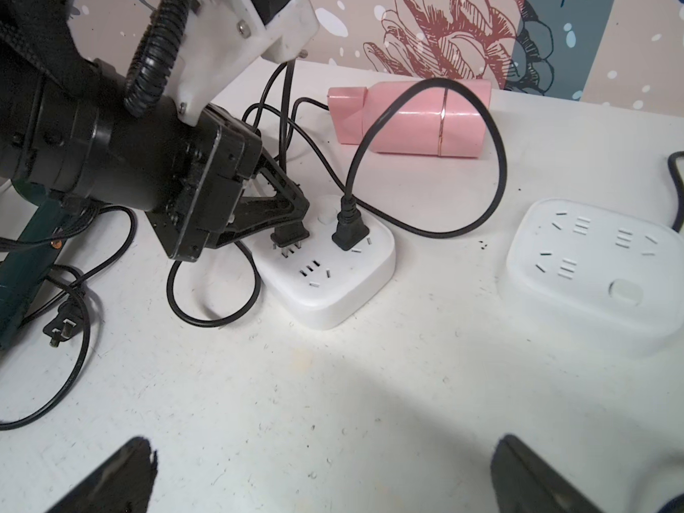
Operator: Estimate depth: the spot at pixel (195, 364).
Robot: around 253 mm
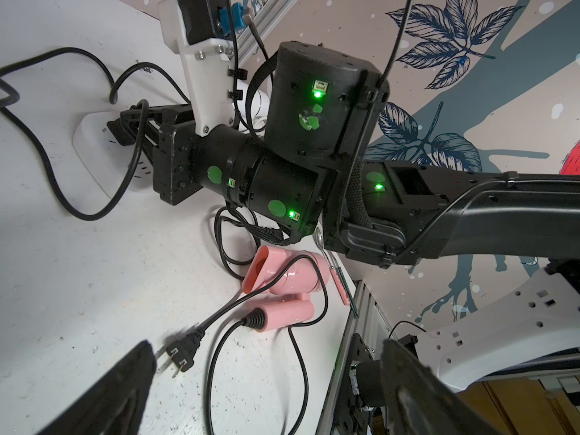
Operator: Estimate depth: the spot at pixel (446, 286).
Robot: around 659 mm
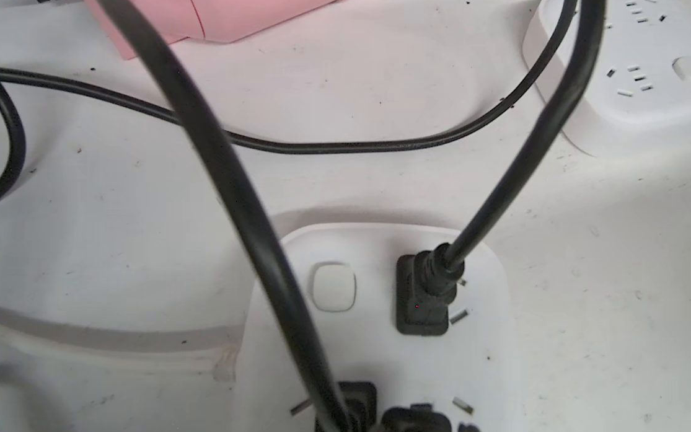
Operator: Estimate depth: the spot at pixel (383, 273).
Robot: around 157 mm
